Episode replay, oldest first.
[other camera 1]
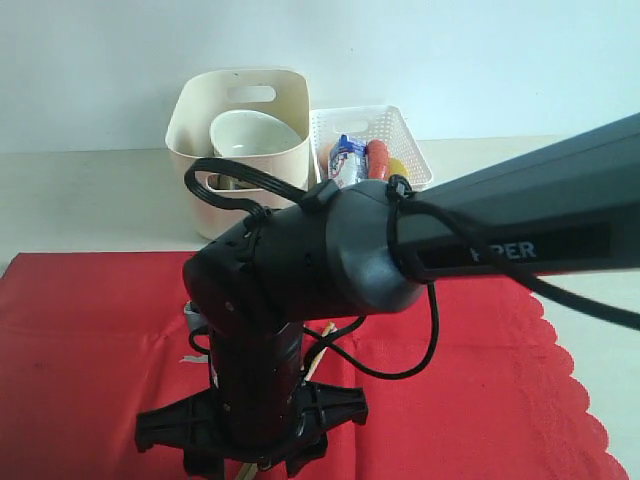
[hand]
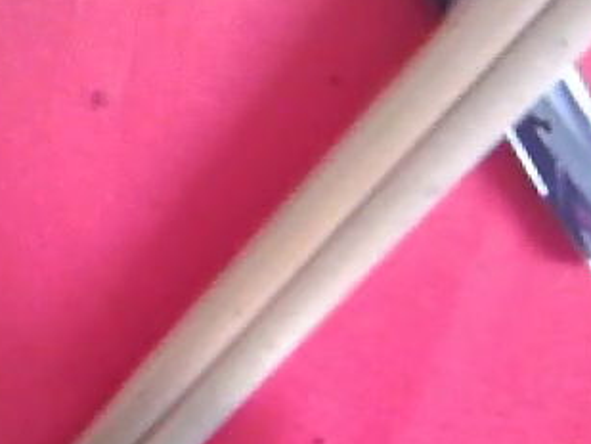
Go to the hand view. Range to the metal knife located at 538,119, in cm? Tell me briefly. Around 12 cm.
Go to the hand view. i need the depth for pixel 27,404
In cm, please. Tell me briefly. That's 14 cm.
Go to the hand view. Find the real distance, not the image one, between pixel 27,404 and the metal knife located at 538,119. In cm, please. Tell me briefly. Approximately 8 cm.
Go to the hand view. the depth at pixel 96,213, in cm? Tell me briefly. 13 cm.
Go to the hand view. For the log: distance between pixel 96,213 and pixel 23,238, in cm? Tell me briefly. Roughly 1 cm.
